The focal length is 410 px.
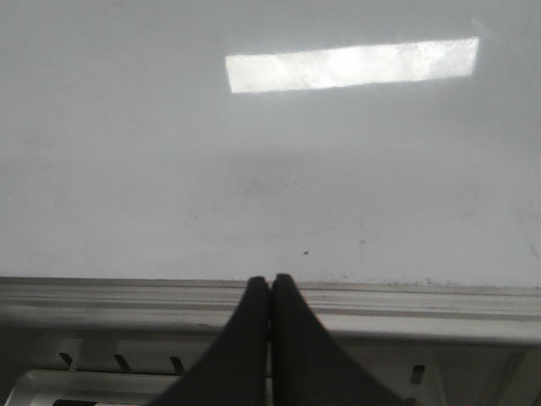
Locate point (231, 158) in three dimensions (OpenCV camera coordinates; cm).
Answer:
(-2.0, -1.7, 19.5)

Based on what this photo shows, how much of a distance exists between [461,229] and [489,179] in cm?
2.7

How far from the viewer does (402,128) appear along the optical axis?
193mm

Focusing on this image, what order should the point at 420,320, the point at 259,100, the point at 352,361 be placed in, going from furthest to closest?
the point at 259,100 → the point at 420,320 → the point at 352,361

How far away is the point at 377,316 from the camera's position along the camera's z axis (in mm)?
177

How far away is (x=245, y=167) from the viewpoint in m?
0.19

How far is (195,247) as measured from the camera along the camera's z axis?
0.606ft

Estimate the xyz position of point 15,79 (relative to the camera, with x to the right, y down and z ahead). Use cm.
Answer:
(-13.0, -5.7, 20.9)

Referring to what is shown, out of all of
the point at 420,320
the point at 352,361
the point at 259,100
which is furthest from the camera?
the point at 259,100

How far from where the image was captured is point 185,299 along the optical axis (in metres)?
0.19

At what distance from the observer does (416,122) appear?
193 millimetres

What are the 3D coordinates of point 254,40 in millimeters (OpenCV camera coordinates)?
(-10, -75, 202)

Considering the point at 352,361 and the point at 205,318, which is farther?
the point at 205,318

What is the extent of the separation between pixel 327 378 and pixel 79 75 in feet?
0.64

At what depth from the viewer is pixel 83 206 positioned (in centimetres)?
19.5

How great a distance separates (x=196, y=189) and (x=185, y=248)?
2.8cm

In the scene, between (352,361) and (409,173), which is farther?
(409,173)

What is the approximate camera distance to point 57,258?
18.8cm

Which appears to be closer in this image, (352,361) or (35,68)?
(352,361)

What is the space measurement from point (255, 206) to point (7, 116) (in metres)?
0.13

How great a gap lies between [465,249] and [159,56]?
0.17 m

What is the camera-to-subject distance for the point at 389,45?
198mm

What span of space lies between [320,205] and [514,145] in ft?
0.30
